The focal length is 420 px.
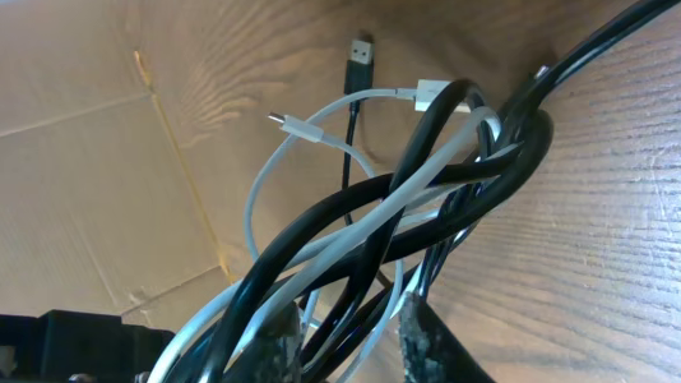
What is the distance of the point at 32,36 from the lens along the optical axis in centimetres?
72.0

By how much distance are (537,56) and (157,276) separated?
0.824 m

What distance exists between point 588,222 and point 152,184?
2.634ft

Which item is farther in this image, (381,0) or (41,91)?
(41,91)

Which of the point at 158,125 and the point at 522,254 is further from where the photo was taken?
the point at 158,125

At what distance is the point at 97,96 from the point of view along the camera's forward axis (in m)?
0.770

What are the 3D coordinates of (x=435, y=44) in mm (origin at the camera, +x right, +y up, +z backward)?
(44, 69, -192)

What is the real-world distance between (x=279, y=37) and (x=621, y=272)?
0.865 feet

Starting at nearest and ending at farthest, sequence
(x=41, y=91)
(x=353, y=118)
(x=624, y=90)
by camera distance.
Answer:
1. (x=624, y=90)
2. (x=353, y=118)
3. (x=41, y=91)

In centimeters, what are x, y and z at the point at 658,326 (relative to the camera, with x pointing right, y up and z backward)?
(12.1, -5.1, -15.6)

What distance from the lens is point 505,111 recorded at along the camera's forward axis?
0.171m

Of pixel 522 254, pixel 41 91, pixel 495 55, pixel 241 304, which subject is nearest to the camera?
pixel 241 304

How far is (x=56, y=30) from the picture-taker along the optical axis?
0.738 metres

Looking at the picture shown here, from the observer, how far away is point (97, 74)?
770mm

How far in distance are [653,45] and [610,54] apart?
0.040 ft

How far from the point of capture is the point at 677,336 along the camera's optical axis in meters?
0.151

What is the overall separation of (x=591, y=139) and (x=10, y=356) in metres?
0.210

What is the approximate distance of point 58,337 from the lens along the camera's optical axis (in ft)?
0.467

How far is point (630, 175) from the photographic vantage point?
0.143 meters

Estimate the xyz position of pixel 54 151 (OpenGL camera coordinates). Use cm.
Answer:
(-51.4, 7.2, -73.6)

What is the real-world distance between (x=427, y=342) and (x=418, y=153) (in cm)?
4.9

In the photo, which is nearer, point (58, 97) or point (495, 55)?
point (495, 55)

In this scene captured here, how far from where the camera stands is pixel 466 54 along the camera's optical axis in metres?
0.180
